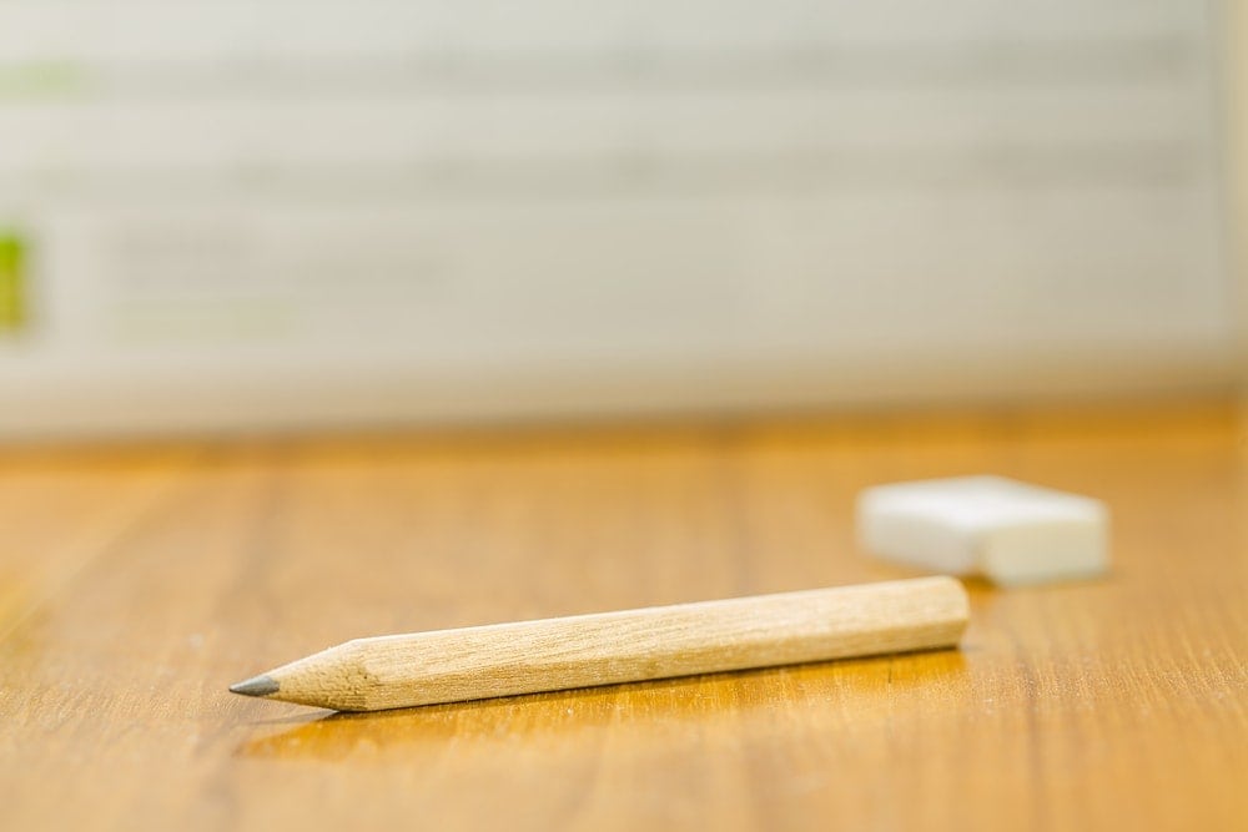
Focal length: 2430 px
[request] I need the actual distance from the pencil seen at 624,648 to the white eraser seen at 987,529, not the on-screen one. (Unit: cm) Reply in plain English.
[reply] Taking depth into account, the pencil seen at 624,648 and the white eraser seen at 987,529 are 7.4cm apart.
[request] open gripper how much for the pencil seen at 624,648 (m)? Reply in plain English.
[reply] The pencil seen at 624,648 is approximately 0.007m in width.
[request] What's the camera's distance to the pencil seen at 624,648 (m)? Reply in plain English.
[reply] The range from the camera to the pencil seen at 624,648 is 0.244m.
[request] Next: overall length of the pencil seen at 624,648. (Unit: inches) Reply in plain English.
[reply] End to end, the pencil seen at 624,648 spans about 2.9in.
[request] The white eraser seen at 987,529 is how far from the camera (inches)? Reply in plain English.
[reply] From where the picture was taken, the white eraser seen at 987,529 is about 11.9in away.
